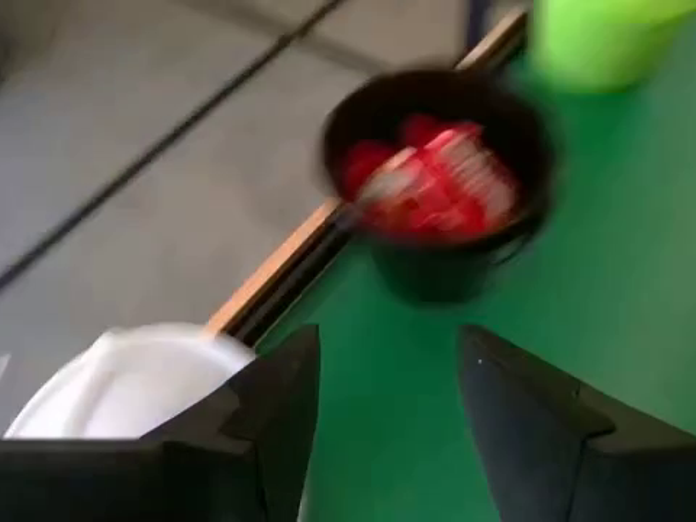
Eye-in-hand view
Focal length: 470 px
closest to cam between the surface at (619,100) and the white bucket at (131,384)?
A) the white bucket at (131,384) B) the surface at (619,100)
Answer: A)
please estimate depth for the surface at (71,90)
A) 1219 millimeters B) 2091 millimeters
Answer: B)
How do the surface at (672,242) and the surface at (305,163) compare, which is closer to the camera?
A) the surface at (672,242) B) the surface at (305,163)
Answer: A)
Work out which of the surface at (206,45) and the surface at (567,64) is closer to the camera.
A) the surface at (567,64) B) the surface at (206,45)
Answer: A)
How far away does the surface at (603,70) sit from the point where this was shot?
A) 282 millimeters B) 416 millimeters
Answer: B)
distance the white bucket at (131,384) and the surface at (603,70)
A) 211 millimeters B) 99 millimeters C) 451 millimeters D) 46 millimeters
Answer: C)
